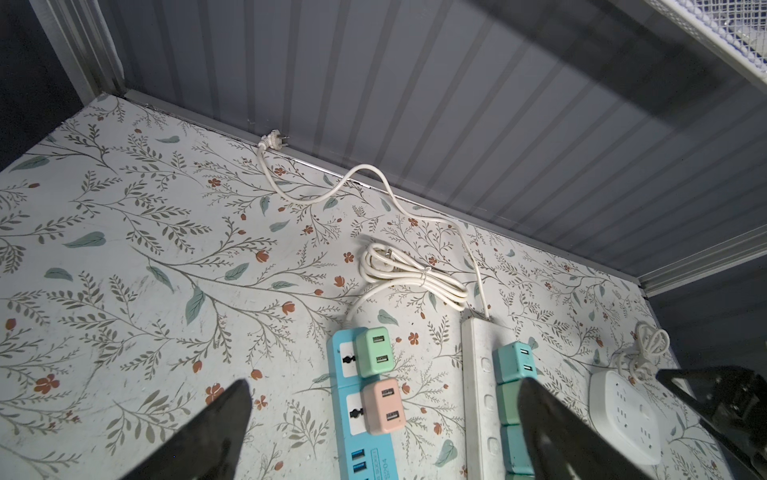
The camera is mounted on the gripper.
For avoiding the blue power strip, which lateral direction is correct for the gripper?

right

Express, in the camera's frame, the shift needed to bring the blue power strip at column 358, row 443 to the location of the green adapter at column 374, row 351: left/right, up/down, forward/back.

right 1.5 centimeters, up 8.3 centimeters, forward 0.4 centimeters

